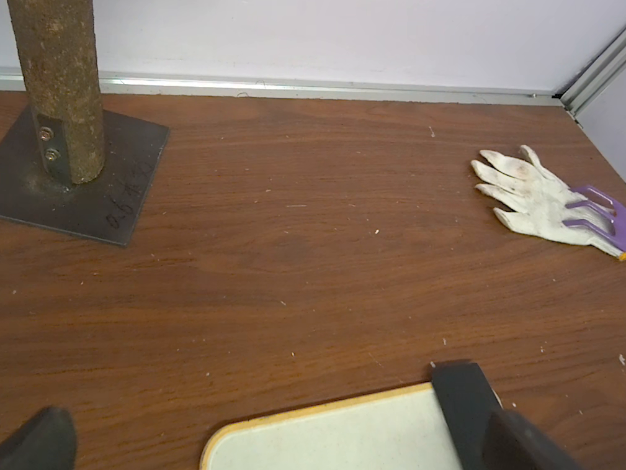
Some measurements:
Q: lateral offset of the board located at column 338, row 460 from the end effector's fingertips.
Roughly 4.4 cm right.
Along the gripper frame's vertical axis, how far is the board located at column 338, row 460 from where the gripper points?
The gripper should go 21.8 cm down.
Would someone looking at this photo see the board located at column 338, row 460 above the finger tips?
No.
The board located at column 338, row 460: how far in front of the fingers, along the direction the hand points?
12.0 cm.
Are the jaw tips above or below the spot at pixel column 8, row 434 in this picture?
In the picture, the jaw tips are above the spot at pixel column 8, row 434.
